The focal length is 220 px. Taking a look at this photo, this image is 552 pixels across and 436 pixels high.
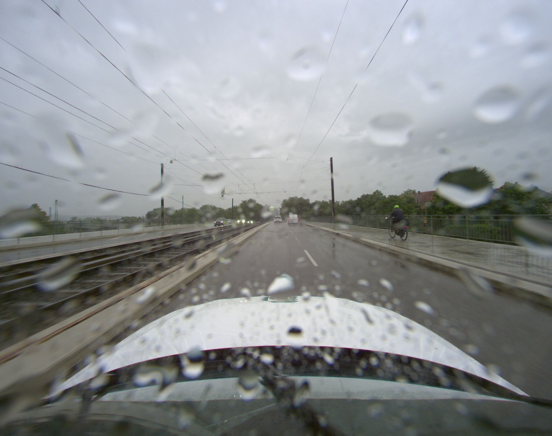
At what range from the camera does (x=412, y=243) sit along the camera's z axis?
376 inches

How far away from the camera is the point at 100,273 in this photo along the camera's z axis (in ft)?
19.3

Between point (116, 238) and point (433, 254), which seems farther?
point (116, 238)

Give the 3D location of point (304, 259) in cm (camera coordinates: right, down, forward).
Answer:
(99, 141, 753)

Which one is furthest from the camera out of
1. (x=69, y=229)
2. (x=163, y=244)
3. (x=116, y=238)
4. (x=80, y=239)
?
(x=69, y=229)

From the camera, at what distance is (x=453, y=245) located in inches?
349

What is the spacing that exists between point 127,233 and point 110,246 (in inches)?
521

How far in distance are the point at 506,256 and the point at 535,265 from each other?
117 centimetres

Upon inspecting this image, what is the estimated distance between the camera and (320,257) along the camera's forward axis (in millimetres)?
7714

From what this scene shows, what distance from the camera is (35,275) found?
17.2 feet

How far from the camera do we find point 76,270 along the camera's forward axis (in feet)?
19.8

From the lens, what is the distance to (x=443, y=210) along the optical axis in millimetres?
57629

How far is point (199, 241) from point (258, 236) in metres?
4.31

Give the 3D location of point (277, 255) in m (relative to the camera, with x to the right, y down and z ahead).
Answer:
(0.07, 1.42, 8.29)

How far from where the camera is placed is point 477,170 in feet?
236

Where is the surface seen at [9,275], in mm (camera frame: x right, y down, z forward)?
(-6471, 1380, 5314)

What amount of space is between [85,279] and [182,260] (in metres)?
2.54

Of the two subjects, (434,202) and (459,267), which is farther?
(434,202)

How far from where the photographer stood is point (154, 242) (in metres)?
13.8

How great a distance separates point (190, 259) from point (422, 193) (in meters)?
86.1

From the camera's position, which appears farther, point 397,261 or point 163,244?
point 163,244

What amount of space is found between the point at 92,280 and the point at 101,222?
82.5 feet

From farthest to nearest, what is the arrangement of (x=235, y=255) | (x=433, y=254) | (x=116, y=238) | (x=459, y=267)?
1. (x=116, y=238)
2. (x=235, y=255)
3. (x=433, y=254)
4. (x=459, y=267)
